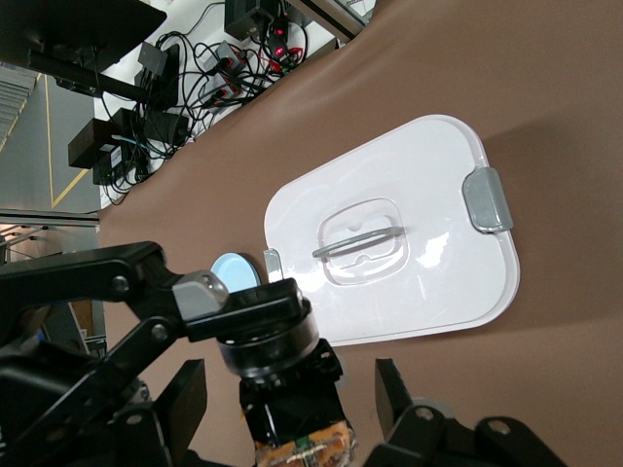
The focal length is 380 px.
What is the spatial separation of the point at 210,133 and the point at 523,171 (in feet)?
2.330

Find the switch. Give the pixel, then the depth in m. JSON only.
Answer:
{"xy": [303, 449], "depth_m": 0.127}

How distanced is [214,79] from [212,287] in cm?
86.5

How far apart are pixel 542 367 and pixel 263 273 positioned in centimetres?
51.6

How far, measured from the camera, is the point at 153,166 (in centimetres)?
111.0

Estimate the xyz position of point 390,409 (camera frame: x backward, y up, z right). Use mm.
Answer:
(-119, -55, 24)

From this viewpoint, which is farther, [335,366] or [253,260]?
[253,260]

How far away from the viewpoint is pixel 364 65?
0.653 meters

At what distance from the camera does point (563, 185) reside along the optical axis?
18.20 inches

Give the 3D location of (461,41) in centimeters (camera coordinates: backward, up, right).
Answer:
(-54.8, 28.4, 21.7)

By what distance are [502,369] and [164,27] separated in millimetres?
1230

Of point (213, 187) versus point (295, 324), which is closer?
point (295, 324)

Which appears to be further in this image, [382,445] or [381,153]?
[381,153]

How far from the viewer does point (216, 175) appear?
2.988 feet

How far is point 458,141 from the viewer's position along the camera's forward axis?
39.1 centimetres

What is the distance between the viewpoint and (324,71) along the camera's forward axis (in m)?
0.708

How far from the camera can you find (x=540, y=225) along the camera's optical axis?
0.476 metres

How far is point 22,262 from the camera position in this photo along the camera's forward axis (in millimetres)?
141
